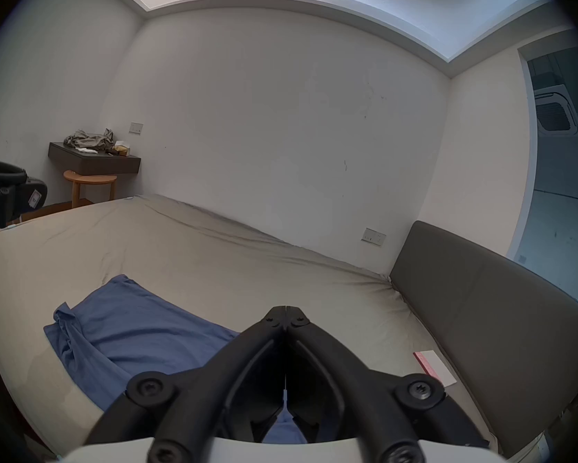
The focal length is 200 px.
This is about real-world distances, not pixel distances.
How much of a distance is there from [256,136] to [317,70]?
0.674m

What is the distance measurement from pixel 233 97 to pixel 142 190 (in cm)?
109.3

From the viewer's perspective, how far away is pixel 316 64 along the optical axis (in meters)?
1.067

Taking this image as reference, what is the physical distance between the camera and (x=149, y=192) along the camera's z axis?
137.6 centimetres

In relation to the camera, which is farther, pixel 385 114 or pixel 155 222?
pixel 385 114

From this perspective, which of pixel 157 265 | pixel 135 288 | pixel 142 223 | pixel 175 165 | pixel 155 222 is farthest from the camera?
pixel 175 165

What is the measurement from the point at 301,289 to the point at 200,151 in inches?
46.66

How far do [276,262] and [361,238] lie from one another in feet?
2.283

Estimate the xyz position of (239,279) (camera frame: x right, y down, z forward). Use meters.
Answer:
(-0.203, 0.197, 0.777)

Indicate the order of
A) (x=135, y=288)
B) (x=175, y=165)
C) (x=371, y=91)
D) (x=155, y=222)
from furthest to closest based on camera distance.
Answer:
1. (x=175, y=165)
2. (x=371, y=91)
3. (x=155, y=222)
4. (x=135, y=288)

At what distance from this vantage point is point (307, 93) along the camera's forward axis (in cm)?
113.6

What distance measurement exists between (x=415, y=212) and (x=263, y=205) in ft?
3.735

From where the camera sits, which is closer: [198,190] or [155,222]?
[155,222]

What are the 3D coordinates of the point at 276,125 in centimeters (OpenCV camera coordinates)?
(-8.8, -72.4, 120.7)

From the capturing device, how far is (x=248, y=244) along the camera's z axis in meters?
1.122

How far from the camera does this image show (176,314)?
0.474 m

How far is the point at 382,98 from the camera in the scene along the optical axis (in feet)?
3.617

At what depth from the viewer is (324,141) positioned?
1.218 metres

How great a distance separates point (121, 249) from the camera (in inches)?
23.40

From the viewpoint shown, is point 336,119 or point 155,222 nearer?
point 155,222

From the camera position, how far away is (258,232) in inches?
53.28

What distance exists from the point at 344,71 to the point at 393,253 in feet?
4.661

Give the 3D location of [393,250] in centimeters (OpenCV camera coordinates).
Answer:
(80.7, 14.7, 137.4)
